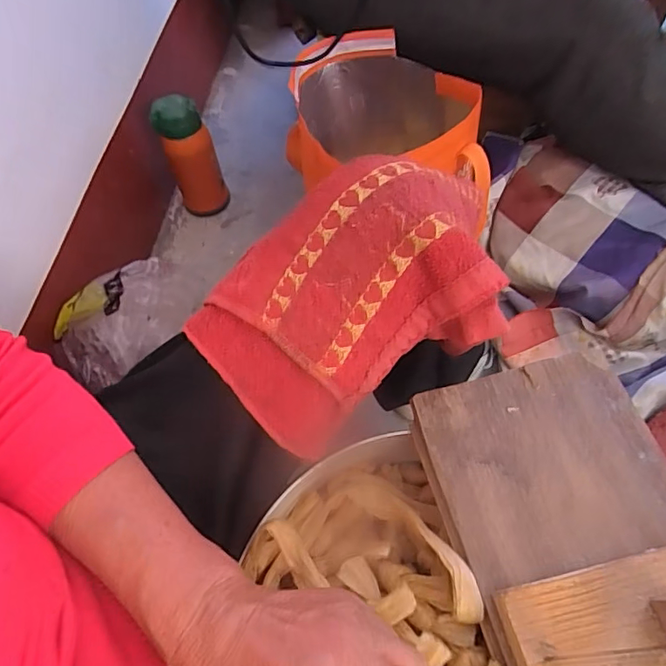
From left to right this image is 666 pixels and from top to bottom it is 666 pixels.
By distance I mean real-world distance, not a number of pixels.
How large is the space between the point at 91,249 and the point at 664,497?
68.0cm

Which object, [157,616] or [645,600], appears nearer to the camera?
[157,616]

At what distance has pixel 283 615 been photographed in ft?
0.806

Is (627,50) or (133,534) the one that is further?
(627,50)

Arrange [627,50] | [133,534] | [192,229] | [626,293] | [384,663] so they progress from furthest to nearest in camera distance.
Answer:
[192,229] > [626,293] > [627,50] > [133,534] > [384,663]

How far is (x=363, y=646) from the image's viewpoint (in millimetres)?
229

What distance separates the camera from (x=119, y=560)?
25.1cm

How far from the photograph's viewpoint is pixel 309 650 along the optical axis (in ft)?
0.733

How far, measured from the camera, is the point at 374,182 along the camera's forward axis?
322 millimetres

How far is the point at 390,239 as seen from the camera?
31.0 cm

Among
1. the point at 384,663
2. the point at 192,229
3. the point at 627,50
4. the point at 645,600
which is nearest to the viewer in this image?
the point at 384,663

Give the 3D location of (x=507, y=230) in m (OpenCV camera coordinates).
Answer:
(0.234, -0.137, 0.684)

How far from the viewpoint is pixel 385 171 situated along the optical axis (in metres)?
0.327

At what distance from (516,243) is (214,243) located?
49.6 centimetres

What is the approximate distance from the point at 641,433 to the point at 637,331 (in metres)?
0.277

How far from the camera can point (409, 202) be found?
0.311m

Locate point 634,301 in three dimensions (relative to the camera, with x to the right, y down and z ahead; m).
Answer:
(0.358, -0.038, 0.607)

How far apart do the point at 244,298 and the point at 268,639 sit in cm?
19.5

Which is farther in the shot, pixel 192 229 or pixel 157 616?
pixel 192 229

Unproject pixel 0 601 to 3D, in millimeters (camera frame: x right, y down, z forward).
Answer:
(-134, 108, 202)

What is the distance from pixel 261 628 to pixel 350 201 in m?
0.240

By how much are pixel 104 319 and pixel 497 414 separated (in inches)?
18.65

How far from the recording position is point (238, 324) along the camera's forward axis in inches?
13.30
